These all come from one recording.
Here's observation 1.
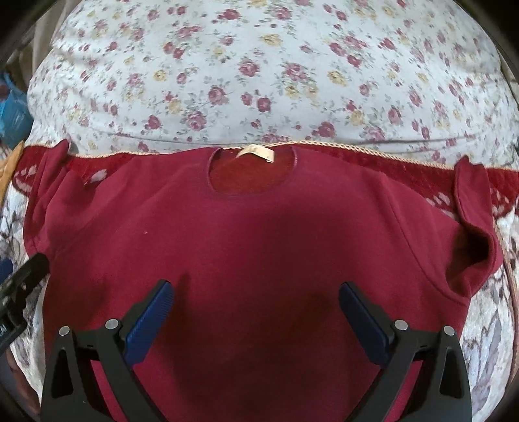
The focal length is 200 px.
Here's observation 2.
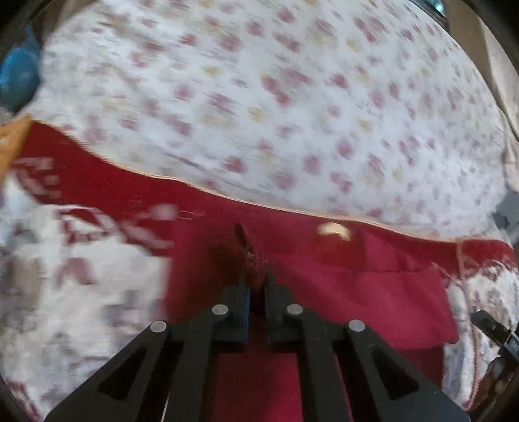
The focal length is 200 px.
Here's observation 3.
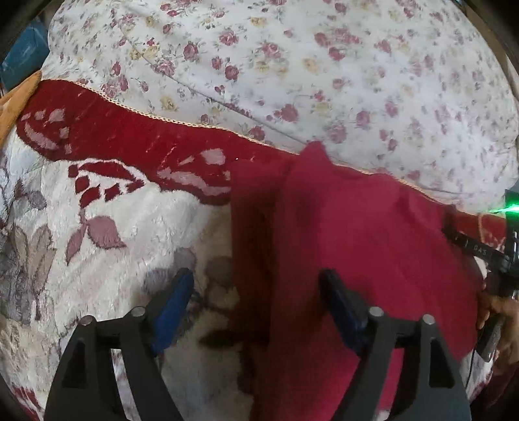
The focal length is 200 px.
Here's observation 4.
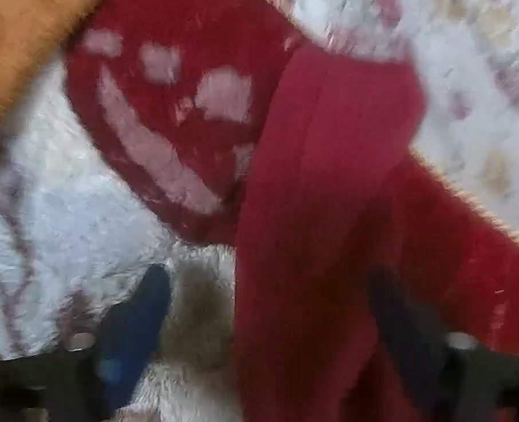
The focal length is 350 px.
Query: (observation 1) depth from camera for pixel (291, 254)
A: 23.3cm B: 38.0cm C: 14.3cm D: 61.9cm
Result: C
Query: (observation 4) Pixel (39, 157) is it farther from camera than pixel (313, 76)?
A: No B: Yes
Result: A
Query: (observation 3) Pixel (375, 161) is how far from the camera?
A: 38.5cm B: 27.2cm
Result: B
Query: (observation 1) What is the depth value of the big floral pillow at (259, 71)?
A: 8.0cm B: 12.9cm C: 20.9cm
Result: C
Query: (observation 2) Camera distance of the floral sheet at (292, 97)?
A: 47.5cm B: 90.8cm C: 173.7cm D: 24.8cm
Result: D
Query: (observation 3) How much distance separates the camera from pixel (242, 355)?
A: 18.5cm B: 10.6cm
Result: B
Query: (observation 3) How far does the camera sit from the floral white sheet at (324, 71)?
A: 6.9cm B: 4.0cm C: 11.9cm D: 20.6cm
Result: D
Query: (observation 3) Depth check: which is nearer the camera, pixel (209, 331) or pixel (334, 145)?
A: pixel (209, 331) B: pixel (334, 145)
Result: A
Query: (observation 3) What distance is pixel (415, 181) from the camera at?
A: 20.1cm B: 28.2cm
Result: B
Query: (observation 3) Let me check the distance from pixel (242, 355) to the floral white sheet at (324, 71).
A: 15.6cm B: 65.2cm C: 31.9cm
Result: C
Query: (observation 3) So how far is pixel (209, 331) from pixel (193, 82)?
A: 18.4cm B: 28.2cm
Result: B
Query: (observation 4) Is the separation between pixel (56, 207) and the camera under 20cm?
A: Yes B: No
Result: A
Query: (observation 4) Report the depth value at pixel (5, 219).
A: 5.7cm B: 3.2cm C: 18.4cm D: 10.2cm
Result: D
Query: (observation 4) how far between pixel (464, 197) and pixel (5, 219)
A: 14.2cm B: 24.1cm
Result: B
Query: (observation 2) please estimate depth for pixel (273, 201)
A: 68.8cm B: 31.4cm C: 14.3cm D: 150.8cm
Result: B
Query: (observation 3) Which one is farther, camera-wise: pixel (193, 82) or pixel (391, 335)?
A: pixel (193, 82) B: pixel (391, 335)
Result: A
